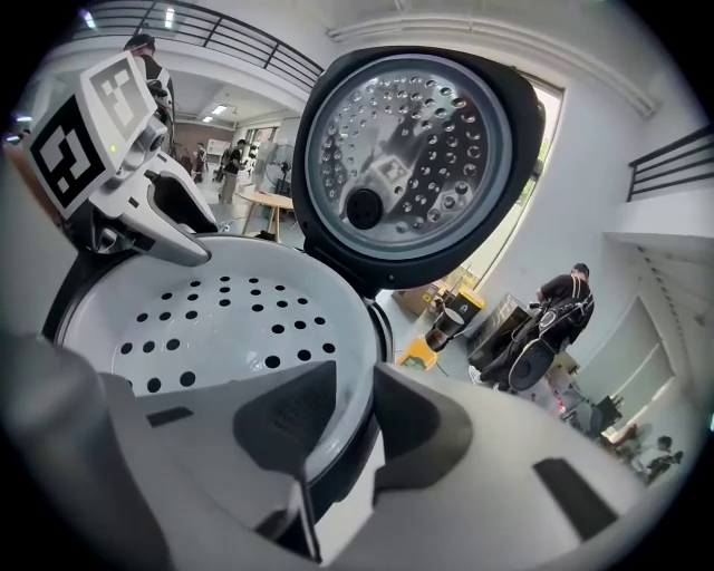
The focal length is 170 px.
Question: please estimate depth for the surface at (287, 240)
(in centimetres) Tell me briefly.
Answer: From where the picture was taken, the surface at (287, 240) is about 248.3cm away.

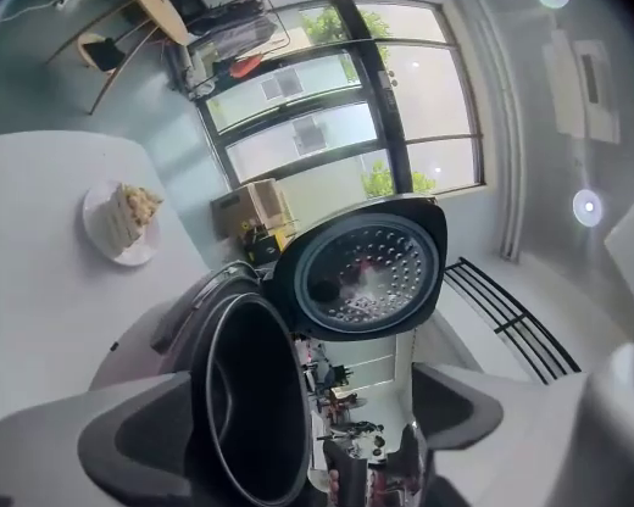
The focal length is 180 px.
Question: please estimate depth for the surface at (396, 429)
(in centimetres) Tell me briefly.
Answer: From where the picture was taken, the surface at (396, 429) is about 358.5cm away.

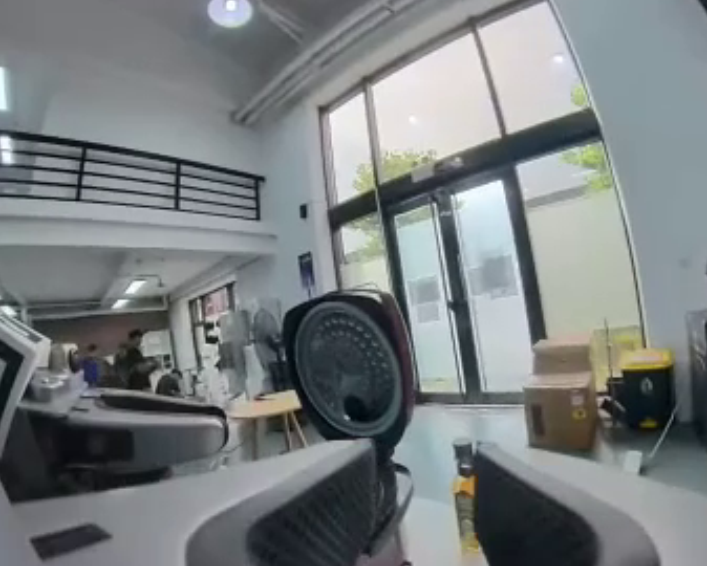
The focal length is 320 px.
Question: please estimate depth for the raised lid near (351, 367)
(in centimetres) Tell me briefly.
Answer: From where the picture was taken, the raised lid near (351, 367) is about 51.7cm away.

